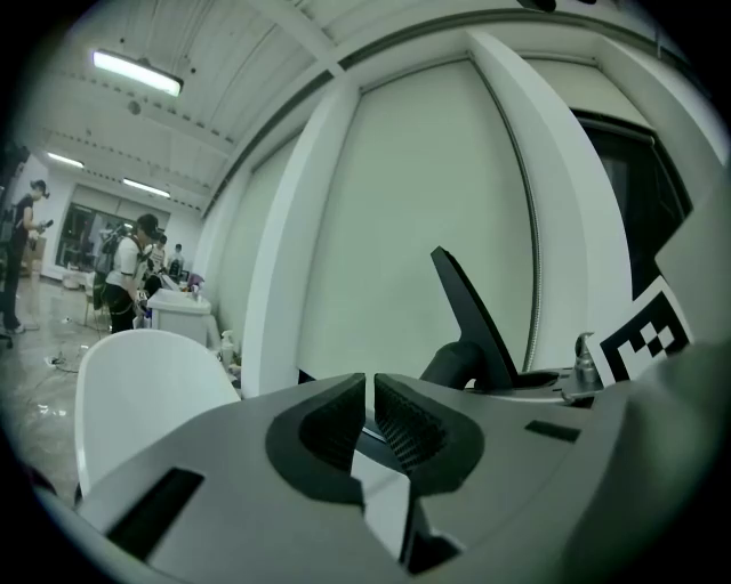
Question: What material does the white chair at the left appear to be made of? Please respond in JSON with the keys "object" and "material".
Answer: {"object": "white chair", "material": "plastic"}

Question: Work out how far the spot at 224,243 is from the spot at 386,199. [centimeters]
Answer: 208.8 centimetres.

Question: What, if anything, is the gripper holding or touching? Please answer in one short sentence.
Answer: The gripper does not appear to be holding anything.

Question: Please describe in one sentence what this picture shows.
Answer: A fisheye view from a gripper with black ridged fingers shows a bright white room with tall covered window panels, a white chair, a black angled object, a black-and-white patterned marker and several people in the background at left.

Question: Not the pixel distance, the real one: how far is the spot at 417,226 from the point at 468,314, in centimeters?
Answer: 44.0 centimetres.

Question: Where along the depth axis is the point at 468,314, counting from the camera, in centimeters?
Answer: 15.2 centimetres.

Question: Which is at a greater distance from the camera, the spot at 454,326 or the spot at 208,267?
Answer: The spot at 208,267.

